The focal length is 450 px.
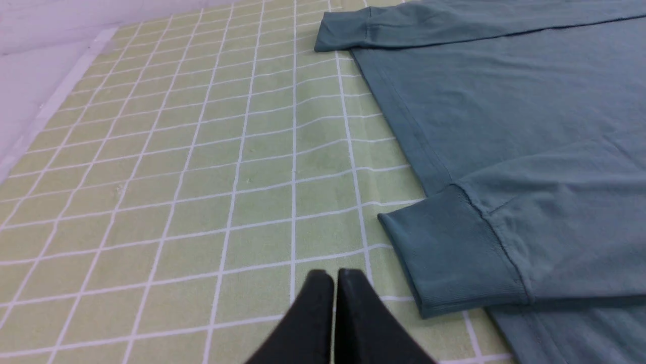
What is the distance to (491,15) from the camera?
1.640 ft

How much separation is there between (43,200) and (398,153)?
0.300 meters

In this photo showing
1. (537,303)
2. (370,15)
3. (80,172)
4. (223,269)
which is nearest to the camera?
(537,303)

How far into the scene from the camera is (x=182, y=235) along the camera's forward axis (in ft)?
1.071

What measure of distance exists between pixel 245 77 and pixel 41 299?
0.972 feet

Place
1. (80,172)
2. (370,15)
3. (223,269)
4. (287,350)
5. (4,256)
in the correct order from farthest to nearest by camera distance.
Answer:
(370,15), (80,172), (4,256), (223,269), (287,350)

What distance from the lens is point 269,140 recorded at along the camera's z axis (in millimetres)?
399

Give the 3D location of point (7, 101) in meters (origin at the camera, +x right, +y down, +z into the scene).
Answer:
(-0.400, -0.109, 0.576)

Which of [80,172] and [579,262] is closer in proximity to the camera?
[579,262]

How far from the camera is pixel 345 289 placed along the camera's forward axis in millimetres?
101

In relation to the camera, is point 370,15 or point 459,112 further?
point 370,15

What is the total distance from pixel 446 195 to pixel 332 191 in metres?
0.081

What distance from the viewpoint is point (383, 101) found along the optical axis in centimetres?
41.3

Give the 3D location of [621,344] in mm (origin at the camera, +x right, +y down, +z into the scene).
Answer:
(141, 74, 216)

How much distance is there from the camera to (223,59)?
0.548 metres

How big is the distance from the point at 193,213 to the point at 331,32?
0.290m

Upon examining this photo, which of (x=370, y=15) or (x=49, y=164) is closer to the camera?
(x=49, y=164)

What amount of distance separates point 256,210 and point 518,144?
0.199m

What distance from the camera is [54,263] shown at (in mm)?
327

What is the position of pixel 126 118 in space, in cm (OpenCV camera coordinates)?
(-20.6, -7.2, 47.6)

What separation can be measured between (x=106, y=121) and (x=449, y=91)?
0.346m

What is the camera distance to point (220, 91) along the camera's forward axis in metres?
0.486

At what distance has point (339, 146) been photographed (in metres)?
0.373
